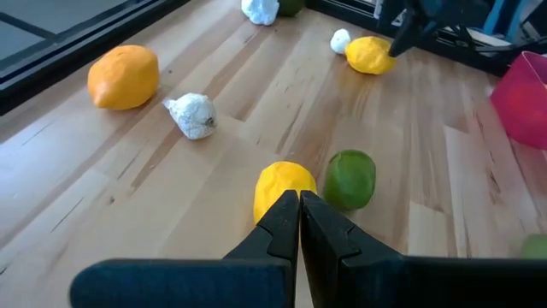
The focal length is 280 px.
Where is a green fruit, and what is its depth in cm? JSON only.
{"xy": [350, 176], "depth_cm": 22.0}
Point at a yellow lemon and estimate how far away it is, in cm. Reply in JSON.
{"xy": [367, 50], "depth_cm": 36.7}
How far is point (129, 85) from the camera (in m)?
0.243
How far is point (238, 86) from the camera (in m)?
0.321
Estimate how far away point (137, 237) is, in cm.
19.4
